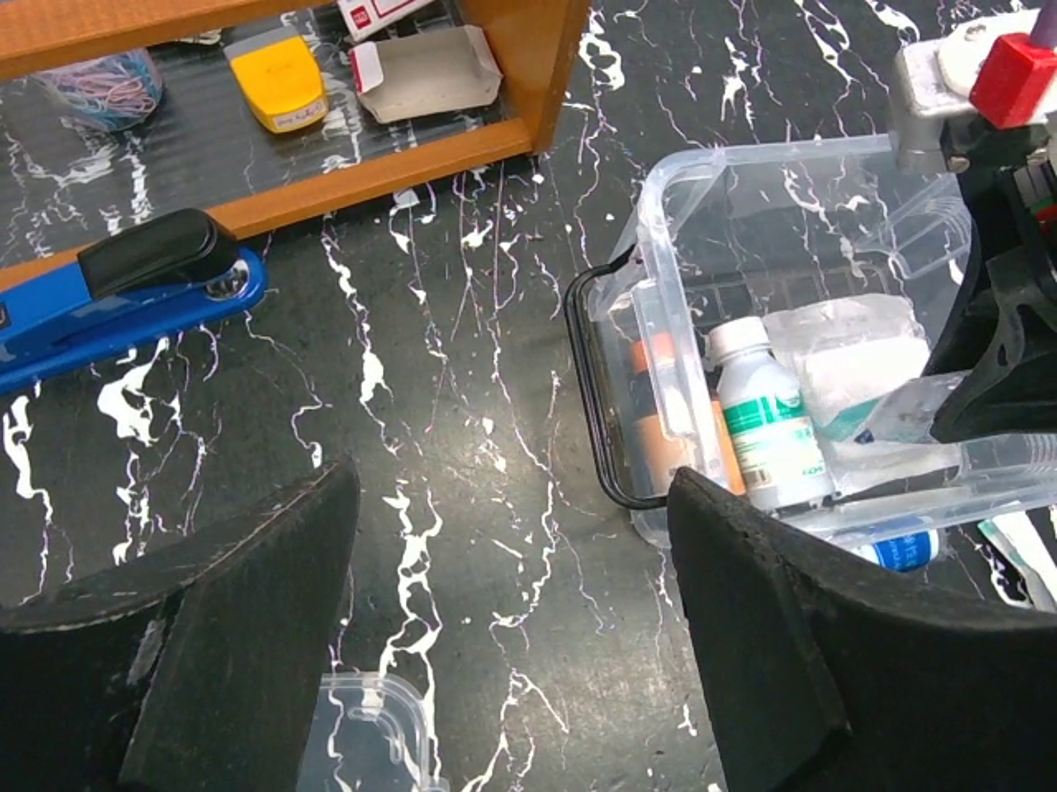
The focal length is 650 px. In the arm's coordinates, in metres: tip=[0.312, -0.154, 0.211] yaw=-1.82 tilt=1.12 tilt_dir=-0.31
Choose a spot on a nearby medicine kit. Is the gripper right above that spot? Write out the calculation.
Nearby medicine kit: pixel (777, 231)
Going straight down, the gripper lands at: (462, 528)
Error right in the image ≈ 0.161 m
Error up in the image ≈ 0.157 m
Image right, in the arm's axes = (cos(yaw), sin(yaw)) = (cos(-1.82), sin(-1.82)) = (-0.247, -0.969)
Image up, in the arm's axes = (-sin(yaw), cos(yaw)) = (0.969, -0.247)
Move = error right × image right + error up × image up = 0.161 × (-0.247, -0.969) + 0.157 × (0.969, -0.247) = (0.112, -0.195) m
Target = tip + move = (0.312, -0.154) + (0.112, -0.195) = (0.424, -0.349) m
Length of the move = √(0.112² + (-0.195)²) = 0.225 m
Lined up (within 0.02 m)? 0.225 ≥ 0.02, so no
